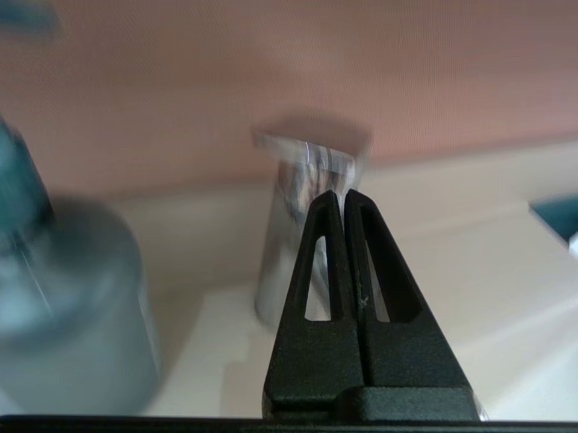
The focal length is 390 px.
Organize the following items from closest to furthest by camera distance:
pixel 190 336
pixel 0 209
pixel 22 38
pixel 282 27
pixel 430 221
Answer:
pixel 0 209
pixel 22 38
pixel 282 27
pixel 190 336
pixel 430 221

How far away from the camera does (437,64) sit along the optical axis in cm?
25.3

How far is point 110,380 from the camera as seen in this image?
19.1 cm

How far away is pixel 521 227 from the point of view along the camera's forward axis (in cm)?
37.8

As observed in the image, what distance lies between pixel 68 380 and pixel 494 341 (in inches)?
11.01

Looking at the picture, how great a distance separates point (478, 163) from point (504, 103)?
52mm

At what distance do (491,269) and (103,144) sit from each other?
0.316 meters

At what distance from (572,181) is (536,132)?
10.8cm

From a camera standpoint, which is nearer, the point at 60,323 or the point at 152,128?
the point at 60,323

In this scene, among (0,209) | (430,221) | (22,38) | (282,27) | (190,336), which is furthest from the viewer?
(430,221)

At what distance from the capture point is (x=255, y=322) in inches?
11.39

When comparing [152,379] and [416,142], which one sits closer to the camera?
[152,379]

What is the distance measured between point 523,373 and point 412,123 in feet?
0.807

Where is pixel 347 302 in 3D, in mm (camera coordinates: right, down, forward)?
(13, 19, 85)

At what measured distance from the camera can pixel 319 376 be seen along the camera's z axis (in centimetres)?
6.9

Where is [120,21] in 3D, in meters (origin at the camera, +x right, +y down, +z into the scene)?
(-0.074, -0.087, 0.175)

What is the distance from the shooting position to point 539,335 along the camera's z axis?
31.2cm

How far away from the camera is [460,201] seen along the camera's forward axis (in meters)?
0.351

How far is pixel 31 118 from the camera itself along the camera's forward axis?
0.622 ft

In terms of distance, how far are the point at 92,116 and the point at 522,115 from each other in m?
0.323

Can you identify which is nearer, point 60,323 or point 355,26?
point 60,323

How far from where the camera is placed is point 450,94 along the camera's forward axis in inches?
10.81

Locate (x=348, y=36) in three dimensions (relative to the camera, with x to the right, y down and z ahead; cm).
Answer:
(3.4, -10.2, 21.8)
